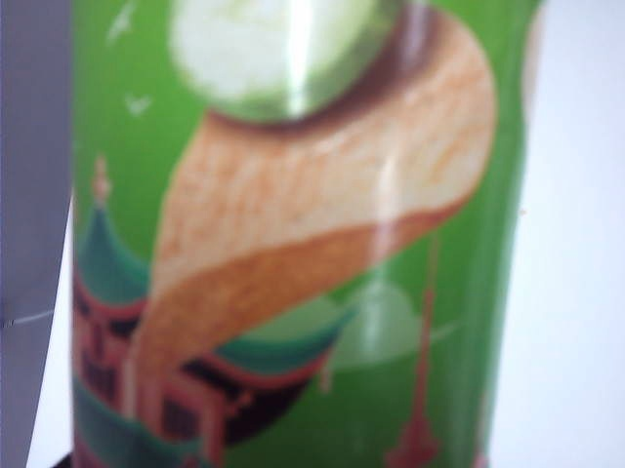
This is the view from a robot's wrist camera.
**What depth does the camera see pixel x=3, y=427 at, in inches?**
I'd estimate 26.0 inches.

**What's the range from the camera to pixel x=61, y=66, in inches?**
The camera is 27.9 inches from pixel x=61, y=66.

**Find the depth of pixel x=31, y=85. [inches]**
Close to 25.8 inches.

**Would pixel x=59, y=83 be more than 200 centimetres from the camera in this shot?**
Nope

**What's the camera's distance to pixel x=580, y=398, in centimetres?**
Somewhere near 23.2 centimetres.

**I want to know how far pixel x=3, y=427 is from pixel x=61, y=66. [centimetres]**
I get 56.3 centimetres.

